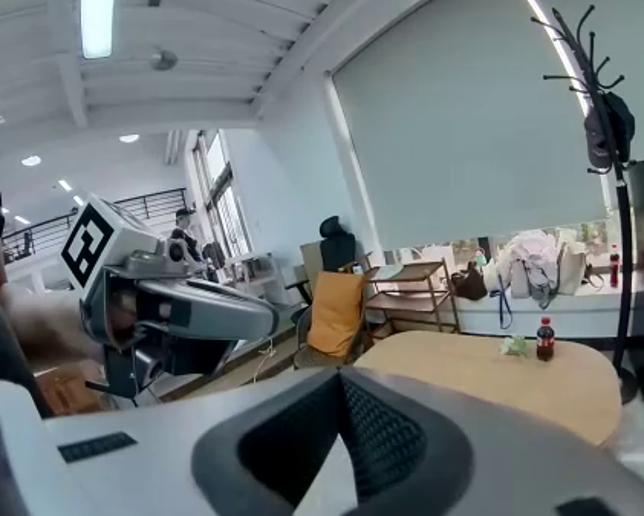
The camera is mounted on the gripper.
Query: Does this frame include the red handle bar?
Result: no
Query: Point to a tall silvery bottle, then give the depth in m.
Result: not visible
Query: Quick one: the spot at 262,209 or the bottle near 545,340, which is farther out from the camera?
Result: spot at 262,209
